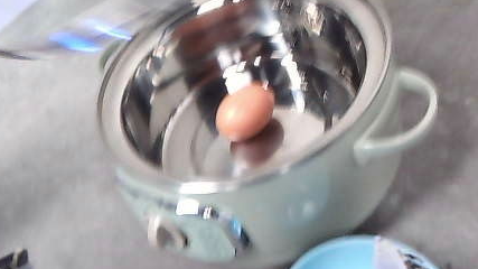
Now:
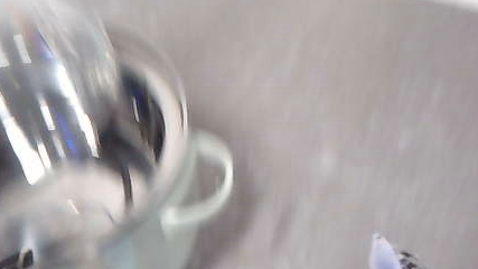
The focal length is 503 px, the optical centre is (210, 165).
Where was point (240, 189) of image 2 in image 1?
[453, 128]
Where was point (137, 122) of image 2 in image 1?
[339, 55]
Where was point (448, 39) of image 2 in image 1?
out of view
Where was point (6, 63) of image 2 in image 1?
[223, 4]
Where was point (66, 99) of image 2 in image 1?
[274, 36]
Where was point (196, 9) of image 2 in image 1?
out of view
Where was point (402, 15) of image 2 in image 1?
out of view
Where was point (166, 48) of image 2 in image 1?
out of view
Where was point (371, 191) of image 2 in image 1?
out of view
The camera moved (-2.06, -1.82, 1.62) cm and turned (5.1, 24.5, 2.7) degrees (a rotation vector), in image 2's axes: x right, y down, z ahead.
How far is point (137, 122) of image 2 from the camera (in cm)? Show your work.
In image 1: (339, 55)
Lens distortion: small
Without the rotation = (339, 55) rotated by (-5.1, -24.5, -2.7) degrees = (116, 102)
Shift in x = 116 − 137 = -21 px
Pixels from centre = 116 − 210 = -94 px
Depth = (focal length × move right − pixels from centre × move ahead) / shift = (503 × (-2.06) − (-94) × 1.62) / (-21) = (-1036.18 − (-152.28)) / (-21) = -883.9 / (-21) = 42.1 cm
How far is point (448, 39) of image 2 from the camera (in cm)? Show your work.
In image 1: out of view, so can't triangulate
Depth ≈ 63.3 cm
